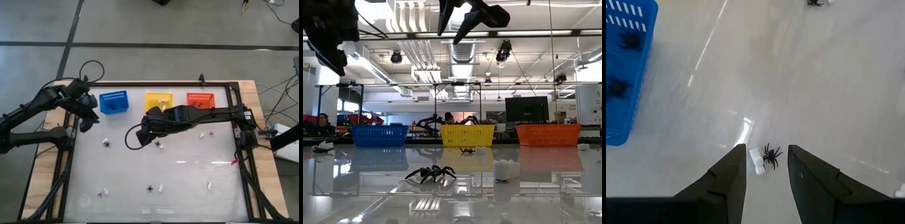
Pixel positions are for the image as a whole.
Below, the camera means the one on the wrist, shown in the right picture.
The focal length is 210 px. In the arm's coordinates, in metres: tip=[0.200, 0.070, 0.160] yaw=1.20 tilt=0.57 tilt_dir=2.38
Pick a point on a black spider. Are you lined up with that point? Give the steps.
Black spider: at (771, 154)
Going straight down, the gripper lands at: (726, 154)
Gap right in the picture ≈ 0.061 m
Gap up in the picture ≈ -0.001 m
Picture right, in the arm's axes = (cos(yaw), sin(yaw)) = (cos(1.20), sin(1.20)) = (0.362, 0.932)
Picture up, in the arm's axes = (-sin(yaw), cos(yaw)) = (-0.932, 0.362)
Move = gap right × picture right + gap up × picture up = 0.061 × (0.362, 0.932) + (-0.001) × (-0.932, 0.362) = (0.023, 0.056) m
Goal = tip + move = (0.200, 0.070) + (0.023, 0.056) = (0.223, 0.126) m
Length of the move = √(0.023² + 0.056²) = 0.061 m
Lined up (within 0.02 m)? 0.061 ≥ 0.02, so no
